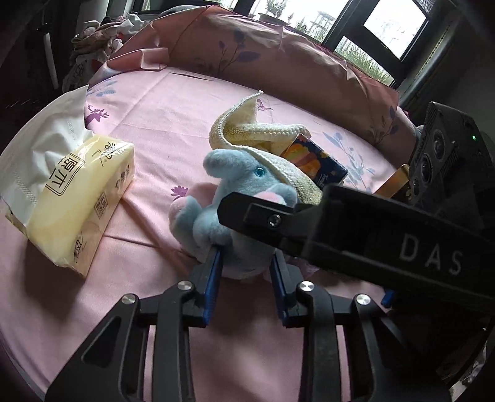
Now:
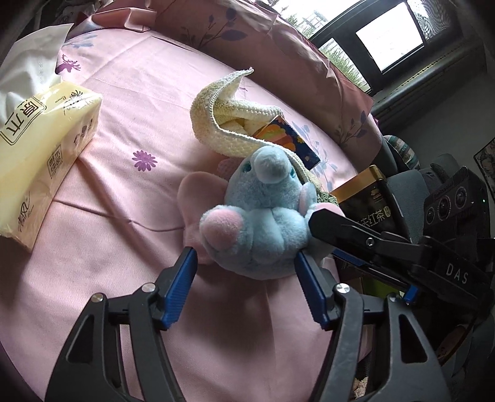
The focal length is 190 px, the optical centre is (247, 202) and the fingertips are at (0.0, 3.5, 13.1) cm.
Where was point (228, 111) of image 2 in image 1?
[245, 136]
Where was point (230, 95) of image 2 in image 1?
[249, 119]
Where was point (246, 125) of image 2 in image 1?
[272, 148]
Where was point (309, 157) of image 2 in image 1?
[335, 171]
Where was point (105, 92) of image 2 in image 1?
[136, 136]
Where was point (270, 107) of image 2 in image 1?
[292, 126]
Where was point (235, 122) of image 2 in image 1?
[260, 147]
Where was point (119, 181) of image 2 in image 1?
[161, 216]
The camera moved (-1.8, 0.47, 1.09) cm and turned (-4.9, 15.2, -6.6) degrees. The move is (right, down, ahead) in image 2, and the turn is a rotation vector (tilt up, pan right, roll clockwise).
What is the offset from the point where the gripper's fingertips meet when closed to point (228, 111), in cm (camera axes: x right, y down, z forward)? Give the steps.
Same point in image 1: (245, 136)
Lens distortion: too large to triangulate
Depth ~ 16.6 cm
Right of the camera ~ -1.9 cm
Down from the camera ~ -8.7 cm
Offset = (right, down, depth) - fingertips = (-1.9, -8.7, 16.6) - (0.0, 3.5, 13.1) = (-1.9, -12.2, 3.5) cm
Between the fingers? no
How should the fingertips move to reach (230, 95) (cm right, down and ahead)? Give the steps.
Same point in image 1: (249, 119)
Lens distortion: too large to triangulate
Depth ~ 16.4 cm
Right of the camera ~ -1.7 cm
Down from the camera ~ -10.4 cm
Offset = (right, down, depth) - fingertips = (-1.7, -10.4, 16.4) - (0.0, 3.5, 13.1) = (-1.7, -13.9, 3.3) cm
Between the fingers? no
